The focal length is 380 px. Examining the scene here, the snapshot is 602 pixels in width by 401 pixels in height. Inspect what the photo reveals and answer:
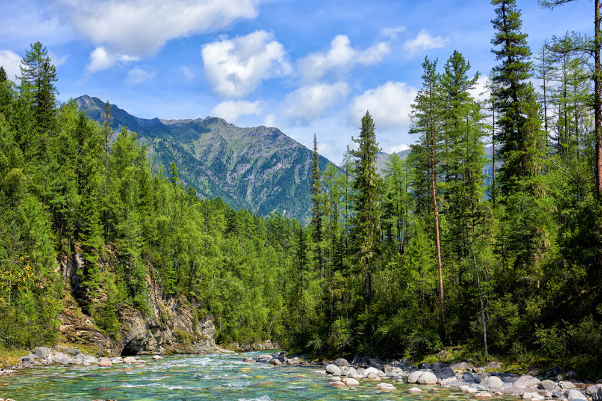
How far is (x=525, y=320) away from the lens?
25.7 meters

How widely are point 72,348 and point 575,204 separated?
47.5 metres

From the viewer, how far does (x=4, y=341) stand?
1231 inches

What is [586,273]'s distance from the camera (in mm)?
22859

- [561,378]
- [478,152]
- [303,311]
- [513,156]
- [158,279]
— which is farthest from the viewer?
[158,279]

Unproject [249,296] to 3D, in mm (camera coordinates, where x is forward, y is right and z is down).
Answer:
(77062, -10486, 19500)

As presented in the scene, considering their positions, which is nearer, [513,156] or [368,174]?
[513,156]

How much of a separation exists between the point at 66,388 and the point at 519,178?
3536 centimetres

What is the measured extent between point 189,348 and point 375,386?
43549 mm

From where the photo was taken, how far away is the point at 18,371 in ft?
90.0

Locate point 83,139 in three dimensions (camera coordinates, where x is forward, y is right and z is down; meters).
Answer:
(52.34, -30.03, -8.41)

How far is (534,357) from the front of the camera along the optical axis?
76.0ft

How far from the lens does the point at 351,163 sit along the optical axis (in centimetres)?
4878

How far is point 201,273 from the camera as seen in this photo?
221 ft

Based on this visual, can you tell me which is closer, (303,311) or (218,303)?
(303,311)

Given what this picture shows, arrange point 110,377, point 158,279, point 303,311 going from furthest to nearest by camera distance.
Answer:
point 158,279 > point 303,311 > point 110,377

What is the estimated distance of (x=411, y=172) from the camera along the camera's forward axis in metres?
51.4

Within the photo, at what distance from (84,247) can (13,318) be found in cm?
1668

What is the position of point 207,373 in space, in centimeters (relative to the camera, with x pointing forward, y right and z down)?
(3203, -793, 1463)

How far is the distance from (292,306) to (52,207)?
107ft

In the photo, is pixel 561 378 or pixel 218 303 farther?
pixel 218 303

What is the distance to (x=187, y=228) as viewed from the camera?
6569 cm

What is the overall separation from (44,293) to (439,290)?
126 feet
